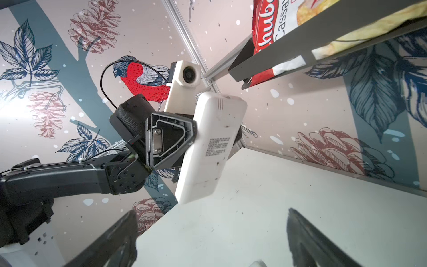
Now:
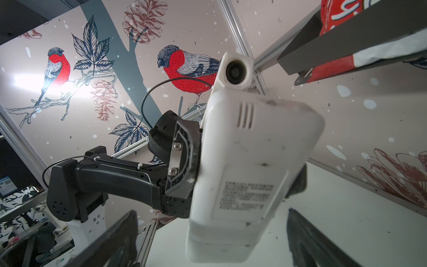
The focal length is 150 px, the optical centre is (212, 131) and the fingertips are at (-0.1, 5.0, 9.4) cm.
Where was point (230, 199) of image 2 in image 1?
[211, 149]
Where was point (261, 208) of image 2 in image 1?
[224, 152]
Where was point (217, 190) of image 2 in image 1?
[206, 145]
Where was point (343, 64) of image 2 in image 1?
[268, 73]
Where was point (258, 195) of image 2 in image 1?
[223, 144]
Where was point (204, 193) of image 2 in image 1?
[199, 149]
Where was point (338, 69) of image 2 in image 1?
[265, 77]
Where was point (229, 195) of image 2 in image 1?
[211, 147]
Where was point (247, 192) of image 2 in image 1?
[219, 143]
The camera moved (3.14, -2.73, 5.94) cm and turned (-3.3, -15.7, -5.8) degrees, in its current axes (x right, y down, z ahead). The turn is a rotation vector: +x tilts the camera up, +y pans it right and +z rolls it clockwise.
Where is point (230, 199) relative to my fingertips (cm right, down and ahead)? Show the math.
In image 1: (211, 149)
Lens distortion: small
Without the rotation = (211, 149) rotated by (3.3, 15.7, 5.8) degrees = (251, 143)
Shift in y = 143 - 199 = -56 px
Pixels from centre = 143 - 131 = 12 px
Depth = (focal length * move down - pixels from centre * move ahead) / shift = (150 * (-2.73) - 12 * 5.94) / (-56) = (-409.5 - 71.28) / (-56) = -480.78 / (-56) = 8.6 cm
Right of the camera ~ 1.0 cm
Down from the camera ~ 3.7 cm
From the fingertips = (right, down, depth) - fingertips = (1.0, 3.7, 8.6) - (-0.1, 5.0, 9.4) = (1.1, -1.3, -0.8) cm
Between the fingers? maybe
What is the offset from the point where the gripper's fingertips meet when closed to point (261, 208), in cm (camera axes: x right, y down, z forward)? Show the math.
In image 1: (224, 152)
Lens distortion: small
Without the rotation = (224, 152) rotated by (3.3, 15.7, 5.8) degrees = (265, 148)
Shift in y = 148 - 208 = -60 px
Pixels from centre = 148 - 131 = 17 px
Depth = (focal length * move down - pixels from centre * move ahead) / shift = (150 * (-2.73) - 17 * 5.94) / (-60) = (-409.5 - 100.98) / (-60) = -510.48 / (-60) = 8.5 cm
Right of the camera ~ 2.8 cm
Down from the camera ~ 4.1 cm
From the fingertips = (right, down, depth) - fingertips = (2.8, 4.1, 8.5) - (-0.1, 5.0, 9.4) = (2.9, -0.9, -0.9) cm
Between the fingers? maybe
